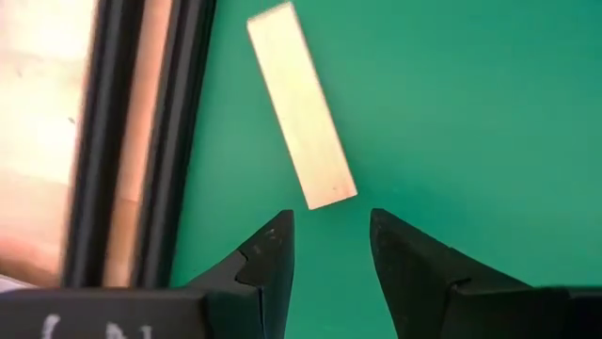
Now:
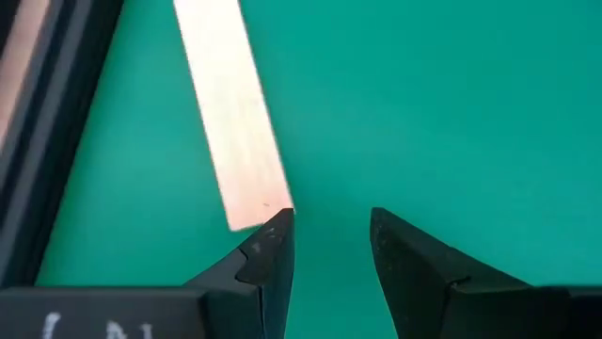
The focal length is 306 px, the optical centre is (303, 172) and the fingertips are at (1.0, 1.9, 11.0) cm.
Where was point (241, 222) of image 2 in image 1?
[316, 203]
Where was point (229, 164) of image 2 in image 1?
[301, 155]
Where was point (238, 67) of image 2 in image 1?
[304, 75]
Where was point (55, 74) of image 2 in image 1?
[174, 96]
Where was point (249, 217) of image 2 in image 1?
[322, 198]
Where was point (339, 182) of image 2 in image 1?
[394, 165]
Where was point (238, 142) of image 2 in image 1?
[310, 137]
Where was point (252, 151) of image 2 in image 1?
[319, 144]
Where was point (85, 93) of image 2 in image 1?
[192, 105]
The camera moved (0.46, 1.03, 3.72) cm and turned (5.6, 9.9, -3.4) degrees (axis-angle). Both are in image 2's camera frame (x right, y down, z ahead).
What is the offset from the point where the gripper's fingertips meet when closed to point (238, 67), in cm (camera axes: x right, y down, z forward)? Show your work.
In image 1: (304, 75)
Lens distortion: small
Corrected for the turn = (304, 75) rotated by (-5.6, -9.9, 3.4) degrees = (256, 105)
Parallax in y = 105 - 67 = 38 px
Pixels from centre = 105 - 172 = -67 px
Depth = (focal length · move down - pixels from centre · move ahead) / parallax = (306 · 1.03 - (-67) · 3.72) / 38 = (315.18 - (-249.24)) / 38 = 564.42 / 38 = 14.9 cm
Right of the camera = (x - centre x) · depth / focal length = (238 - 303) · 14.9 / 306 = -3.2 cm
Down from the camera = (y - centre y) · depth / focal length = (67 - 172) · 14.9 / 306 = -5.1 cm
Offset = (right, down, depth) - fingertips = (-3.2, -5.1, 14.9) - (1.0, 1.9, 11.0) = (-4.2, -7.0, 3.9) cm
Between the fingers? no
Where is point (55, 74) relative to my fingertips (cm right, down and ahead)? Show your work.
In image 1: (174, 96)
Lens distortion: small
Corrected for the turn = (174, 96) rotated by (-5.6, -9.9, 3.4) degrees = (114, 112)
Parallax in x = 114 - 55 = 59 px
Pixels from centre = 114 - 303 = -189 px
Depth = (focal length · move right - pixels from centre · move ahead) / parallax = (306 · 0.46 - (-189) · 3.72) / 59 = (140.76 - (-703.08)) / 59 = 843.84 / 59 = 14.3 cm
Right of the camera = (x - centre x) · depth / focal length = (55 - 303) · 14.3 / 306 = -11.6 cm
Down from the camera = (y - centre y) · depth / focal length = (74 - 172) · 14.3 / 306 = -4.6 cm
Offset = (right, down, depth) - fingertips = (-11.6, -4.6, 14.3) - (1.0, 1.9, 11.0) = (-12.6, -6.5, 3.3) cm
Between the fingers? no
